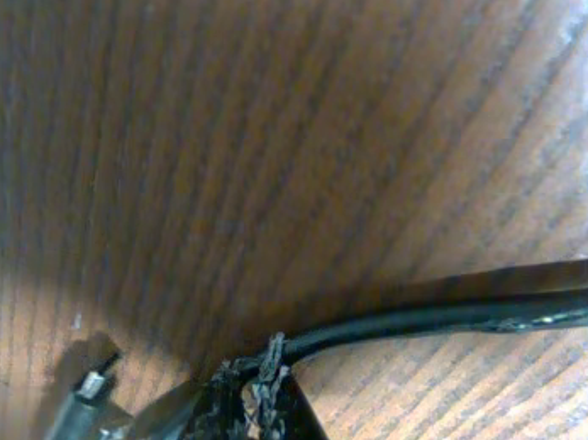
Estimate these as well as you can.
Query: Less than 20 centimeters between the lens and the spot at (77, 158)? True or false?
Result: true
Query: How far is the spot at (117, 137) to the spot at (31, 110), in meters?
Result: About 0.014 meters apart.
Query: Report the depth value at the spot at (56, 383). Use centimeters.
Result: That's 11.6 centimeters.
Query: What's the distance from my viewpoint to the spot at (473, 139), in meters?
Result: Roughly 0.064 meters.
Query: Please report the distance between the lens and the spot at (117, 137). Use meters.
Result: It's 0.076 meters away.
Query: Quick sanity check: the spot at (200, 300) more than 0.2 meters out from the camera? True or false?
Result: false
